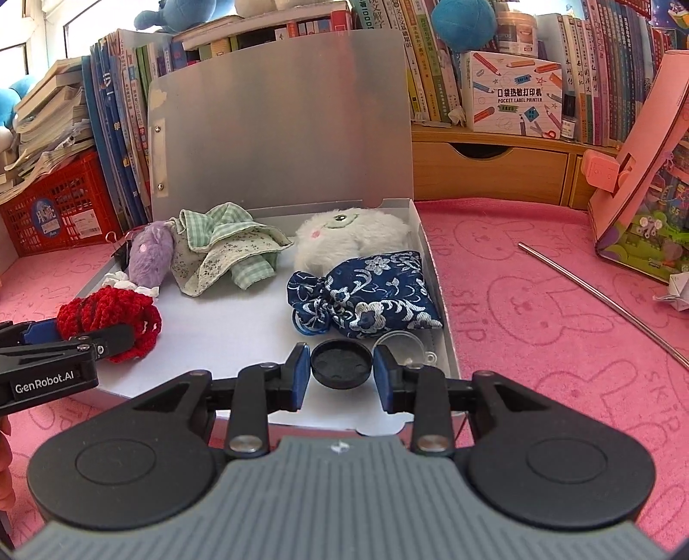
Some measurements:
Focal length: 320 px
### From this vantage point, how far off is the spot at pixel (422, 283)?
19.4 centimetres from the camera.

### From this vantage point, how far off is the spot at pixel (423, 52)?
31.7 centimetres from the camera.

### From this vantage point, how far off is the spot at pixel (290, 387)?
9.2 centimetres from the camera.

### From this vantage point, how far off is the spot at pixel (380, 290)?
18.9 centimetres from the camera.

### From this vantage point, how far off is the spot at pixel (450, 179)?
33.8 centimetres from the camera.

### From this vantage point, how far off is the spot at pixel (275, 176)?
33.0 centimetres from the camera.

